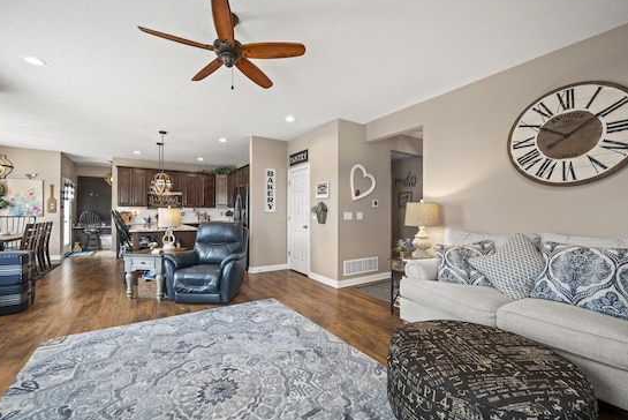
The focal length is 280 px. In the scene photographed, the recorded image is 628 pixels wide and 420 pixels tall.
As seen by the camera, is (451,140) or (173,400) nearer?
(173,400)

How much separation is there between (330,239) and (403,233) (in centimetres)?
302

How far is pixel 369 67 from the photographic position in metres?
2.87

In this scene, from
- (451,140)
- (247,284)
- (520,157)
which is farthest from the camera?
(247,284)

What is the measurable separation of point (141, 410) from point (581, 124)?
3956 millimetres

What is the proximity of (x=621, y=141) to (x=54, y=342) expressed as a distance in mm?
5050

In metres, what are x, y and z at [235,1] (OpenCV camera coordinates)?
(-0.56, -1.47, 1.94)

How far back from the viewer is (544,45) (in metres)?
2.56

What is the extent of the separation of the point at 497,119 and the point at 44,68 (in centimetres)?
477

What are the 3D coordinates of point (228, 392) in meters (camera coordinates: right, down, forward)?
(-0.56, 1.19, 1.77)

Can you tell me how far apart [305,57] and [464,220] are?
251 centimetres

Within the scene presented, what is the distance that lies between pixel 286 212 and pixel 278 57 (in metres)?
3.82

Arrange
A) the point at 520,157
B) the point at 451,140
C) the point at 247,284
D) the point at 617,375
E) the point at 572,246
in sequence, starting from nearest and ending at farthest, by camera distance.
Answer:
the point at 617,375 < the point at 572,246 < the point at 520,157 < the point at 451,140 < the point at 247,284

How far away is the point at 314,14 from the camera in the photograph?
2097 mm

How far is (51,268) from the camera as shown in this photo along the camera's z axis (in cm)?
538

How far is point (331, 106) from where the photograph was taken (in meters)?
3.92

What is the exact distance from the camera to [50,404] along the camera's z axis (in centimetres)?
161

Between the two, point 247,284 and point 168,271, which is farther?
point 247,284

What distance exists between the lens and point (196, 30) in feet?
7.39

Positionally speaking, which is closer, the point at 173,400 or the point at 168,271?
the point at 173,400

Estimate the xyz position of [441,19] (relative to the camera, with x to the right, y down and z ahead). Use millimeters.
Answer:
(976, -1463, 2173)

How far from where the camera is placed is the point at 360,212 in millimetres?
4621

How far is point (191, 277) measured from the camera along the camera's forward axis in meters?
3.42
